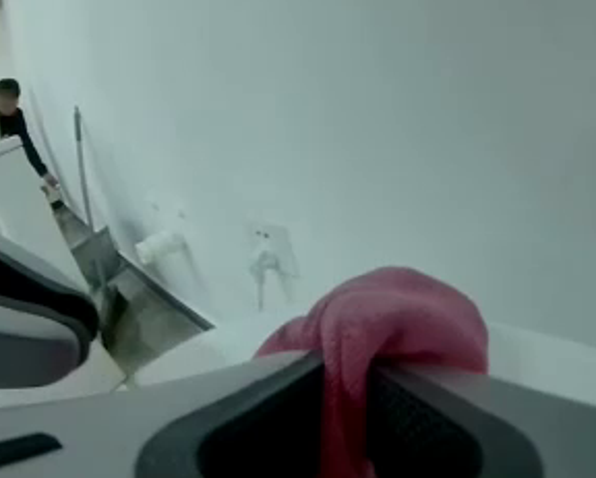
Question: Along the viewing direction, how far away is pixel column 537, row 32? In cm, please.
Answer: ~12.9 centimetres.

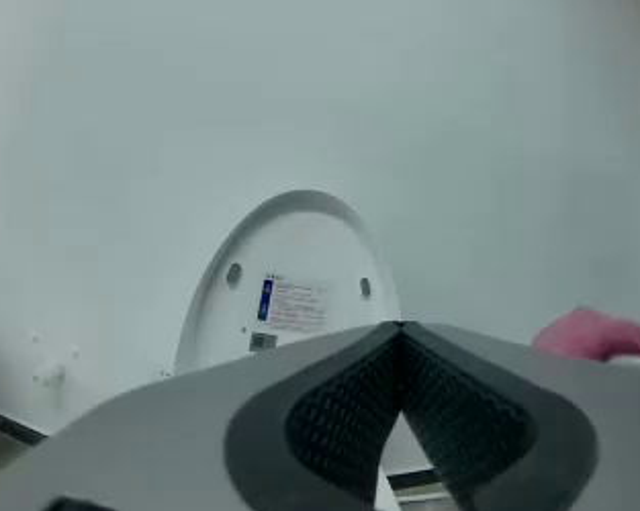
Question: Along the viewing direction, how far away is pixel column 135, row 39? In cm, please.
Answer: ~61.8 centimetres.

